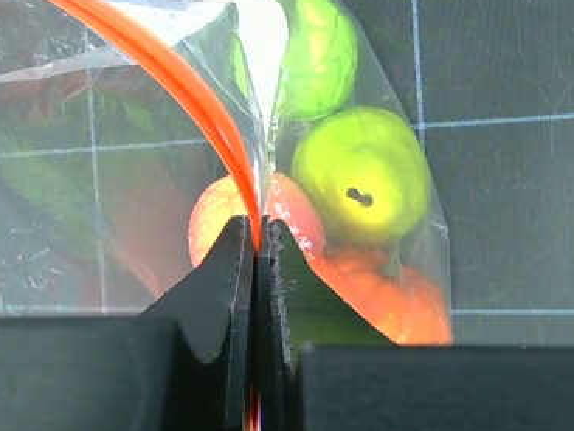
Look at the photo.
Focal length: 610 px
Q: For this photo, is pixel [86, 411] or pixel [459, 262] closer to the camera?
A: Pixel [86, 411].
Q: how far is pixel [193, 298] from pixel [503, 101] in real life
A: About 289 millimeters.
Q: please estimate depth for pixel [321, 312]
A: About 93 millimeters.
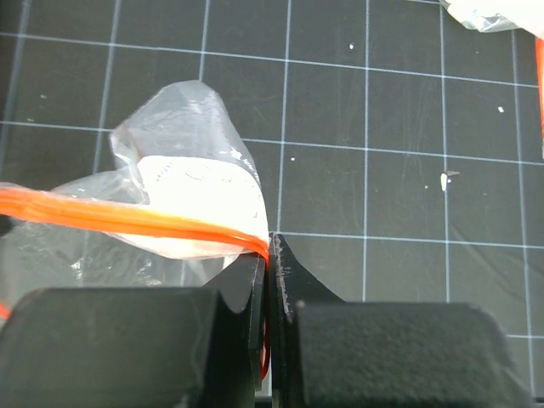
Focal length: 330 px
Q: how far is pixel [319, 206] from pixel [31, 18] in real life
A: About 411 millimeters.
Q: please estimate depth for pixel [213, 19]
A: About 418 millimeters.
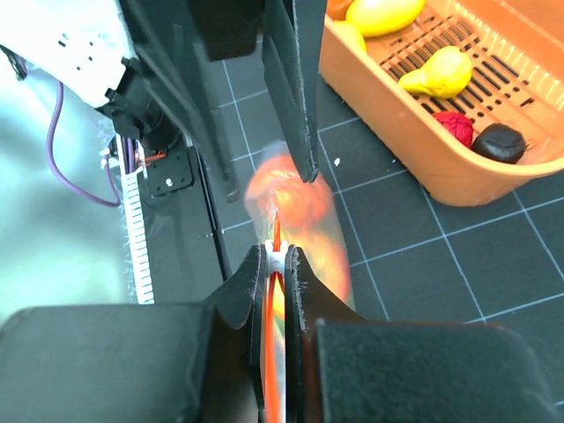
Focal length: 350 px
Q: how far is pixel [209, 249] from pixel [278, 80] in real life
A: About 370 millimeters.
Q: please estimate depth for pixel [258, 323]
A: About 92 millimeters.
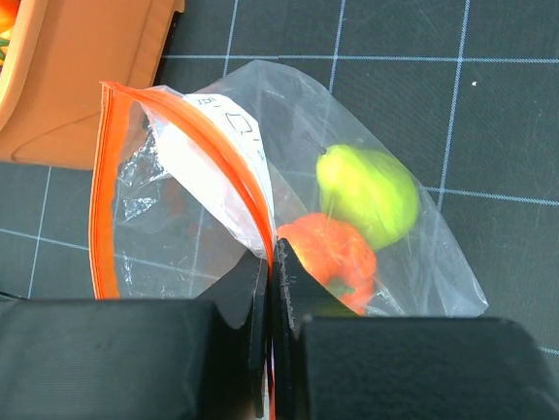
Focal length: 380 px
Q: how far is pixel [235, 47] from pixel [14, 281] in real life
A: About 375 millimeters.
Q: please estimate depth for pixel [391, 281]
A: About 309 millimeters.
